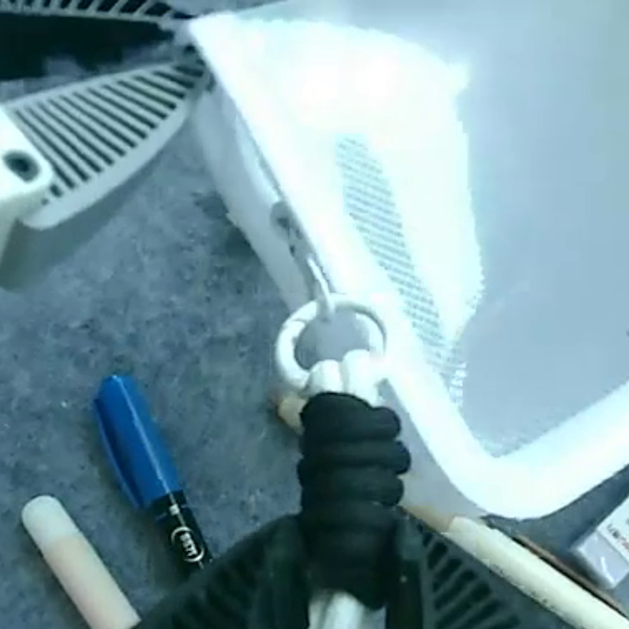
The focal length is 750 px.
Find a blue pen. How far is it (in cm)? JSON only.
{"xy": [145, 470], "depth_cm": 21.8}
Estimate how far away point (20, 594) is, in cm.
21.9
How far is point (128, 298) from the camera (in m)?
0.236
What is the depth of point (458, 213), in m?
0.242
